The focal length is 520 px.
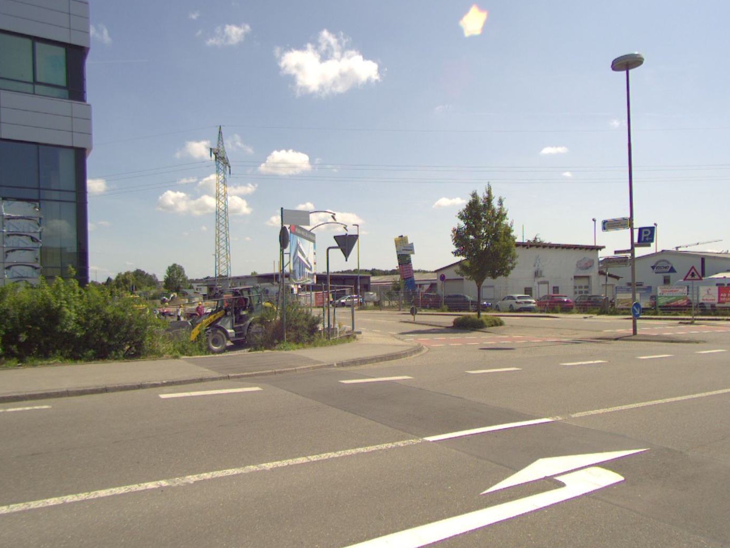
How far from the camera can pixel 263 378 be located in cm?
852

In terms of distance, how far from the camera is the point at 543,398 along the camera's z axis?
7.29 meters

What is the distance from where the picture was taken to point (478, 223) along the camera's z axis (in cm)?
2831

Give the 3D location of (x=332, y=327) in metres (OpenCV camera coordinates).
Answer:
(-1.19, 1.83, 18.46)

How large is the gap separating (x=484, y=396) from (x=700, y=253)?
2607 inches

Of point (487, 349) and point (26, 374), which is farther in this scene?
point (487, 349)

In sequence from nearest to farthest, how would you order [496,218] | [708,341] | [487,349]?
[487,349] < [708,341] < [496,218]

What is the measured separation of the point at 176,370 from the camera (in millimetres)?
8549

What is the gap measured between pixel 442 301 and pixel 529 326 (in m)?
18.1

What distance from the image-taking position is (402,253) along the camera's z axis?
5720 centimetres

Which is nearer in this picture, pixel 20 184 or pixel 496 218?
pixel 20 184

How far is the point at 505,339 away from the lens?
1865 cm

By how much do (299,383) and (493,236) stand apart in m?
21.4

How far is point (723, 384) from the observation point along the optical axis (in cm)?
897

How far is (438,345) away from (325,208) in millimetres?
5772

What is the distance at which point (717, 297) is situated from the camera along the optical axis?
36677mm

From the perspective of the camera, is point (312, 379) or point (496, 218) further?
point (496, 218)

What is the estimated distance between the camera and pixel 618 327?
2298cm

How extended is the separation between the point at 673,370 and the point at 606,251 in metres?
12.3

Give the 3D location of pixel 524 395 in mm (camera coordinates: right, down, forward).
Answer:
(2302, 1690, 7679)

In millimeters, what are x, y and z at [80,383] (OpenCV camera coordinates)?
(-4054, 1488, 7103)

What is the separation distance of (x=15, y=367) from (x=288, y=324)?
24.0ft

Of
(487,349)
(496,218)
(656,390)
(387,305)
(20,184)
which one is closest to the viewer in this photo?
(656,390)
